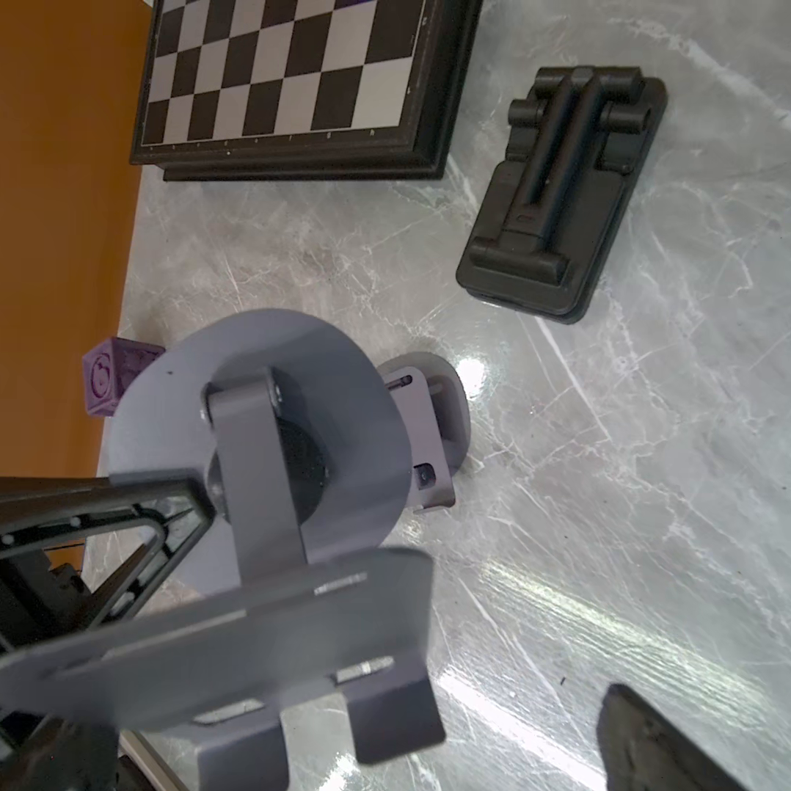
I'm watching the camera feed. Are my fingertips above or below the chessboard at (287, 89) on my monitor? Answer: below
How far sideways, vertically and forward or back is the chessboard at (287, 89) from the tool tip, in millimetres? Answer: 53 millimetres left, then 132 millimetres up, then 348 millimetres forward
